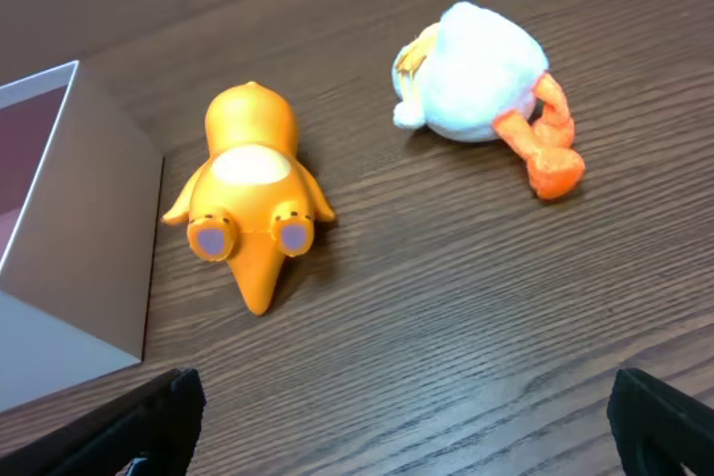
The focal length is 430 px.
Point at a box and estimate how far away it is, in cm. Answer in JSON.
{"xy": [69, 160], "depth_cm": 24.9}
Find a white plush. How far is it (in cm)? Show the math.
Pixel: (484, 66)
Opposite edges: (426, 59), (530, 113)
Size in the image = sqrt((530 - 426)^2 + (113 - 59)^2) = 117 px
Physical size: about 7.2 cm
Depth = focal length * physical size / size in the image = 430 * 7.2 / 117 = 26.5 cm
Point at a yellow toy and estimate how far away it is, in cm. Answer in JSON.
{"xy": [251, 202], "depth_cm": 22.1}
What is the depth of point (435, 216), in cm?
27.0
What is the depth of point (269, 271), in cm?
23.8
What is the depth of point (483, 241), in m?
0.252
